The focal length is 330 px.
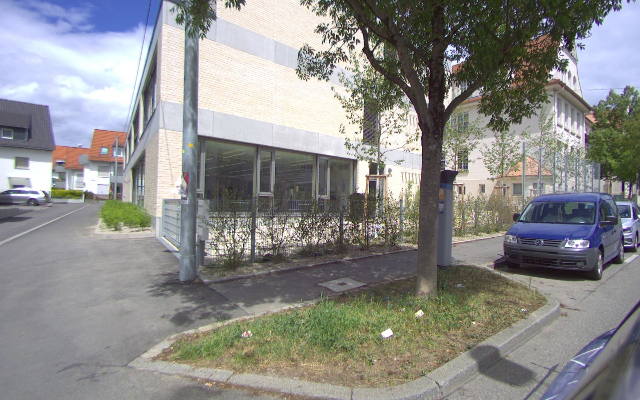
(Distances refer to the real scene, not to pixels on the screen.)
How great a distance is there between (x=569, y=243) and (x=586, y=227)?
25.7 inches

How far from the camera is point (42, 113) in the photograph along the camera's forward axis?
39.6 m

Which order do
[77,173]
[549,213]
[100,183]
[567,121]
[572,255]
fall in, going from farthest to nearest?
[77,173]
[100,183]
[567,121]
[549,213]
[572,255]

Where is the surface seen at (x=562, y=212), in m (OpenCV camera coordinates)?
(6.90, 0.43, 9.24)

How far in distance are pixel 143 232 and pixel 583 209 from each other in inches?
504

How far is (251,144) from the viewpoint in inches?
551

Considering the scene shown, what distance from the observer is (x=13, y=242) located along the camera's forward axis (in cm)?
1002

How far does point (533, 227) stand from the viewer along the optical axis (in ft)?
24.1

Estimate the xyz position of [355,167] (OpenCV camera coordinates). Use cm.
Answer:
(216, -148, 1802)

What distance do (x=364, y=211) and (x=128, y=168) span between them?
91.8 feet

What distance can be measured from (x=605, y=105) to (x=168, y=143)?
55890 millimetres

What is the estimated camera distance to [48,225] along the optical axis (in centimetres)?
1494

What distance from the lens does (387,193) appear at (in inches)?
367

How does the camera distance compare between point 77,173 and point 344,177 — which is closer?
point 344,177

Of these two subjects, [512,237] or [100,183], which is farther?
[100,183]

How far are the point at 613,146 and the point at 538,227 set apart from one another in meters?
47.3

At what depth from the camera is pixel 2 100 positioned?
3794cm

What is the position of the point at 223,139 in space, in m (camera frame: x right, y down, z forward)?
(-3.67, -2.17, 13.14)

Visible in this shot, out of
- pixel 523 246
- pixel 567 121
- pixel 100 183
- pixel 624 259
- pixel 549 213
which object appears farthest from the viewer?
pixel 100 183

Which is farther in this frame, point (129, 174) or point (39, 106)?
point (39, 106)

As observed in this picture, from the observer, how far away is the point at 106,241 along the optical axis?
33.0 feet

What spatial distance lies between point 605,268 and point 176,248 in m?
9.96

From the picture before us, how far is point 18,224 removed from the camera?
1503 centimetres
